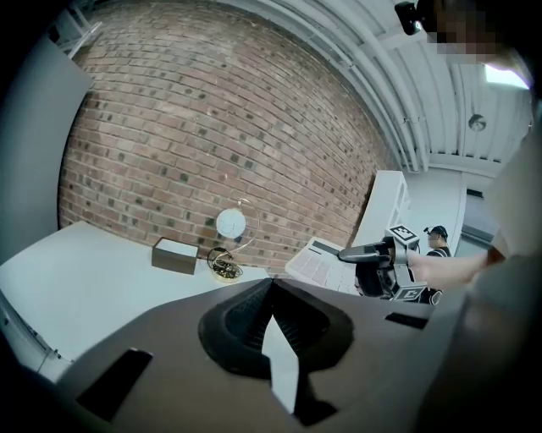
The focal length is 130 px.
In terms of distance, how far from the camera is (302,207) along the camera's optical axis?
85.2 cm

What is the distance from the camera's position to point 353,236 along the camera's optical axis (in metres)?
1.246

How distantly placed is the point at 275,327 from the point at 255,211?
573 mm

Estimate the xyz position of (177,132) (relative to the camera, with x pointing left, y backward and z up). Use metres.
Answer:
(0.449, -0.455, 0.396)

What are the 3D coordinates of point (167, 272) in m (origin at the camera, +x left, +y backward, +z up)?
(0.455, -0.433, -0.245)

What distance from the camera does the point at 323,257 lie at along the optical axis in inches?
9.92

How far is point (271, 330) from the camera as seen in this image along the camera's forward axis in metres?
0.393

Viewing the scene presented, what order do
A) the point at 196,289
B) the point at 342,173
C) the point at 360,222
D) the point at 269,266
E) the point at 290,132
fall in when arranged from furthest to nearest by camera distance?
the point at 360,222
the point at 342,173
the point at 269,266
the point at 290,132
the point at 196,289

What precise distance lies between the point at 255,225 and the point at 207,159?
1.438ft

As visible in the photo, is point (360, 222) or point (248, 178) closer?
point (248, 178)

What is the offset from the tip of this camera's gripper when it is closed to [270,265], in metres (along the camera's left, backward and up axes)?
(0.024, -0.753, -0.291)

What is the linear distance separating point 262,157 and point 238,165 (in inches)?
5.41

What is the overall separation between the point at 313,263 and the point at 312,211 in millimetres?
702

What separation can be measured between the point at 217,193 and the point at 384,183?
4.778 feet

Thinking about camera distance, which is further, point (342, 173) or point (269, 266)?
point (342, 173)

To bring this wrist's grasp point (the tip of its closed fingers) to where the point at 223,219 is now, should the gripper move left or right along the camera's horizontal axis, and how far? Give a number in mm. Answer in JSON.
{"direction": "left", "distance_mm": 211}

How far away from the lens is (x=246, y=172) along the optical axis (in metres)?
0.647

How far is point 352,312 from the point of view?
0.048 m

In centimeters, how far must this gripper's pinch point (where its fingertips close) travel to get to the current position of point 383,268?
24.2

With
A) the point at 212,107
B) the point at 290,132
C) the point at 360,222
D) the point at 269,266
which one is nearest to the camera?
the point at 212,107

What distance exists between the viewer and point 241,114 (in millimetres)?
552

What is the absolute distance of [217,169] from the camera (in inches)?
22.91

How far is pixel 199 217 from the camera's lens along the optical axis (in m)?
0.601

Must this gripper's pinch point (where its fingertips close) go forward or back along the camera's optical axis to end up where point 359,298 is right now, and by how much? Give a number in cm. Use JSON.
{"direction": "back", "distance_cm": 4.9}

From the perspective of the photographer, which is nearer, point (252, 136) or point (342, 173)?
point (252, 136)

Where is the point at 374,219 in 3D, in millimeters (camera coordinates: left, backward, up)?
(-964, -1025, -31)

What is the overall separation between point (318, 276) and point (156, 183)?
73.5 cm
